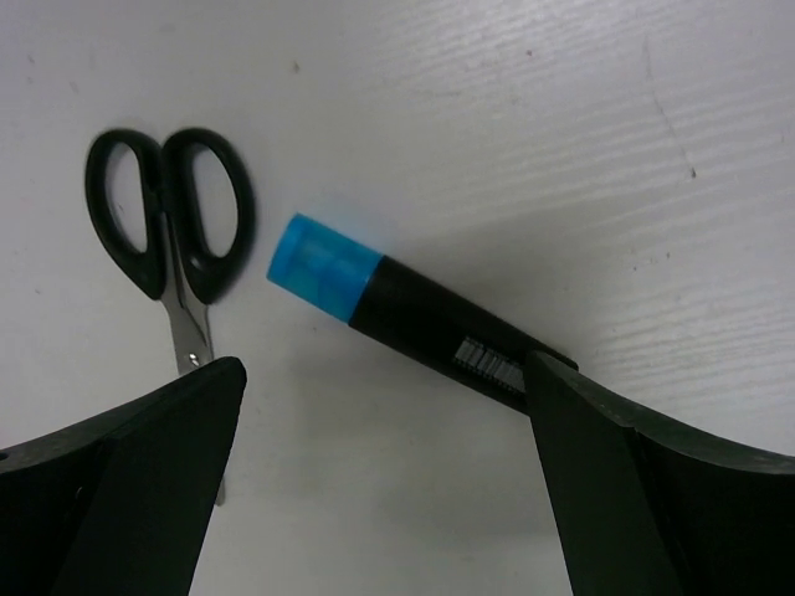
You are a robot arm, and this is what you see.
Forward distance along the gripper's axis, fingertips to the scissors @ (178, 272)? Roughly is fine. 0.05 m
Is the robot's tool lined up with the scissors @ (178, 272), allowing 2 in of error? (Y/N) N
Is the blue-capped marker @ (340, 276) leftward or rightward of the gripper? Left
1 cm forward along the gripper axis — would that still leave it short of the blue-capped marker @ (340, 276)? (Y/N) Y
